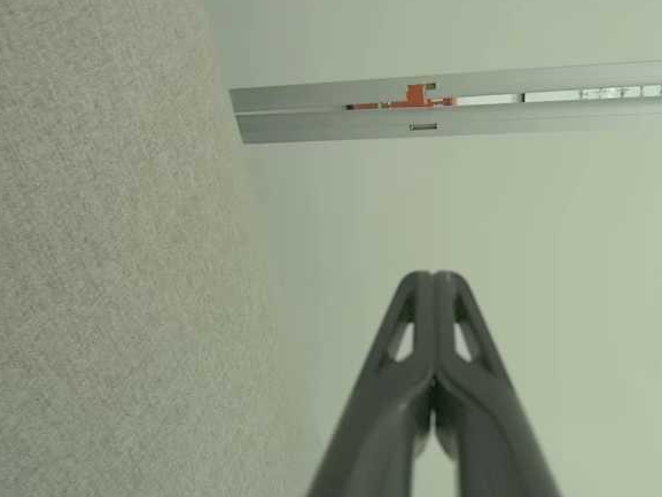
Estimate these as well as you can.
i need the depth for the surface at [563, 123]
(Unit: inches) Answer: 27.2
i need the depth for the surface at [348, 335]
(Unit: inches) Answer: 36.7
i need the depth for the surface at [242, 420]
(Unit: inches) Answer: 14.8
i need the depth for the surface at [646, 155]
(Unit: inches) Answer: 27.1
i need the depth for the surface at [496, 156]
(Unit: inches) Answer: 28.8
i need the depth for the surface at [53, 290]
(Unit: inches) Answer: 8.7
